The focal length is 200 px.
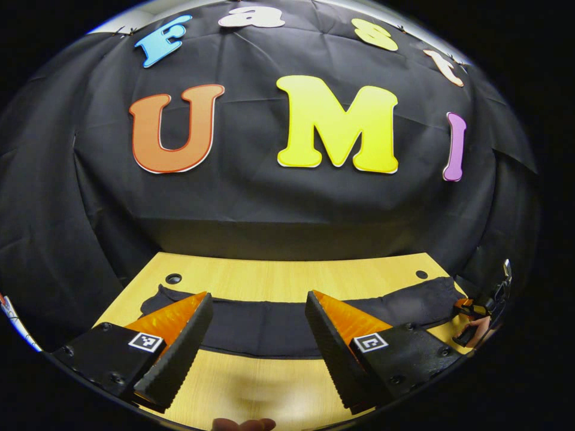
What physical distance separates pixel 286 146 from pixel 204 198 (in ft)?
0.889

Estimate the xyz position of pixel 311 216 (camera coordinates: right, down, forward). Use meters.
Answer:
(0.066, 0.003, 0.527)

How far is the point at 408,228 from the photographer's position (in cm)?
56.5

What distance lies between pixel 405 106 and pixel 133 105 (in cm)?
83.6

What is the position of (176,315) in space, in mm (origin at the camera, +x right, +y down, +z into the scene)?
(-67, 72, 90)

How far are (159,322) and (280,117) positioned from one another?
494 millimetres

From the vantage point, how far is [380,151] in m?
0.459

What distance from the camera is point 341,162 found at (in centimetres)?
47.1

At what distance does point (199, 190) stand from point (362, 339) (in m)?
0.520

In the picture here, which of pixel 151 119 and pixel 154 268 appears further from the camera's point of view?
pixel 154 268

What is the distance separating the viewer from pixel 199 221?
518mm

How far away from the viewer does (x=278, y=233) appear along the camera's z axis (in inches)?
21.72

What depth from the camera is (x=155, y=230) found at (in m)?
0.533

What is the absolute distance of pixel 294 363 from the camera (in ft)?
0.869

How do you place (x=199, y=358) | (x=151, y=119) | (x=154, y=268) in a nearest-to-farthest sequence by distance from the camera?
(x=199, y=358), (x=151, y=119), (x=154, y=268)

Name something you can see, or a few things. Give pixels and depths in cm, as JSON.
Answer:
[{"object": "dark jeans", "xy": [254, 326], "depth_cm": 35.2}, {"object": "light wooden table", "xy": [278, 278], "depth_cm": 54.6}, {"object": "black cloth wall", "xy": [266, 197], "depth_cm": 50.0}]

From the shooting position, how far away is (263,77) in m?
0.371
